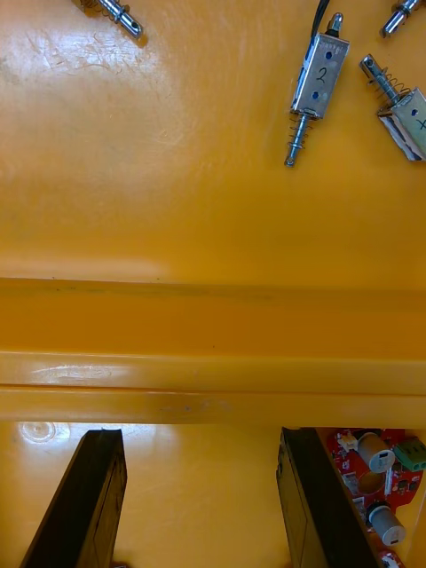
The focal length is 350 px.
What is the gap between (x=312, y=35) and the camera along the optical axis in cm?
14.7

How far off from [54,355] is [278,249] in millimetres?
116

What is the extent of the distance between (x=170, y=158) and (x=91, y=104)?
0.04 metres

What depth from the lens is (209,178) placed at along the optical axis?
17.0cm

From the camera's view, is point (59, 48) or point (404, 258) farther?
point (404, 258)

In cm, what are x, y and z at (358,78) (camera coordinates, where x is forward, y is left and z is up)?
(15.7, -7.0, 9.0)

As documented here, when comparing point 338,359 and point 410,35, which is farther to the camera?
point 410,35

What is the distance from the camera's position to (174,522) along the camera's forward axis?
23.6 cm

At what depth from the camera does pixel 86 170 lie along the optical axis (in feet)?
0.55

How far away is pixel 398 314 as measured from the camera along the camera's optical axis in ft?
0.54

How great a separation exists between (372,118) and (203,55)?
0.273ft

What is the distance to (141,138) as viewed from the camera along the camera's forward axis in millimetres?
164

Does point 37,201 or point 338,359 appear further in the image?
point 37,201

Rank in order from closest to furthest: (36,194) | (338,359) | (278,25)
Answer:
(338,359), (278,25), (36,194)

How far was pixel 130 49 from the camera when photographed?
15.3 centimetres

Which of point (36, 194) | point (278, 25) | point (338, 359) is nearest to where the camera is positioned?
point (338, 359)

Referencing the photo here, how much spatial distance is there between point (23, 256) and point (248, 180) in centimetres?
12.2

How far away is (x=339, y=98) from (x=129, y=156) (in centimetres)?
10.2

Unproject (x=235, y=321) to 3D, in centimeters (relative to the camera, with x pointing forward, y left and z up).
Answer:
(15.3, -1.4, -2.0)

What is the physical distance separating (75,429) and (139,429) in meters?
0.04

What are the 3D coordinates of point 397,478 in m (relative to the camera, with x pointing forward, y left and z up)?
(0.220, -0.123, -0.130)

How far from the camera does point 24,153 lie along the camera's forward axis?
166mm

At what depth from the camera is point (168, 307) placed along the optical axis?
6.43 inches
